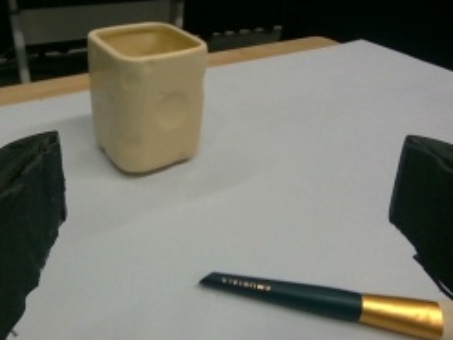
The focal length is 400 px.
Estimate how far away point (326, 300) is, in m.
0.242
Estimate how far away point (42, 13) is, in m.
1.707
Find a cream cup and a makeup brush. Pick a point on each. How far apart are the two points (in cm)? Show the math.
Cream cup: at (147, 95), depth ≈ 30.8 cm
Makeup brush: at (344, 308), depth ≈ 23.8 cm
Offset across the image ≈ 18.6 cm
Depth offset = 30.8 - 23.8 = 7.0 cm
Total distance = √(offset across the image² + depth offset²) = √(18.6² + 7.0²) = 19.9 cm
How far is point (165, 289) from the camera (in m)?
0.258
